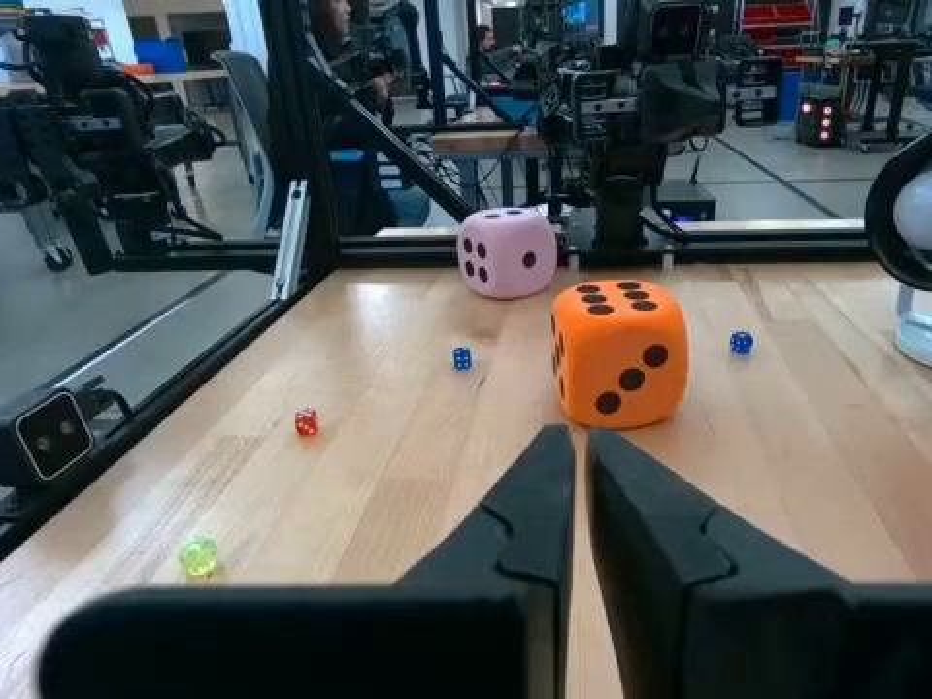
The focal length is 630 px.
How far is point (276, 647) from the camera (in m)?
0.03
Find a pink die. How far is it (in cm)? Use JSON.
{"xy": [509, 249], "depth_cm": 63.1}
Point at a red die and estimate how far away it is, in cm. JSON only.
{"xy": [305, 418], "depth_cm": 43.6}
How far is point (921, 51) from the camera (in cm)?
465.8
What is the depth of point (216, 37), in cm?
451.3
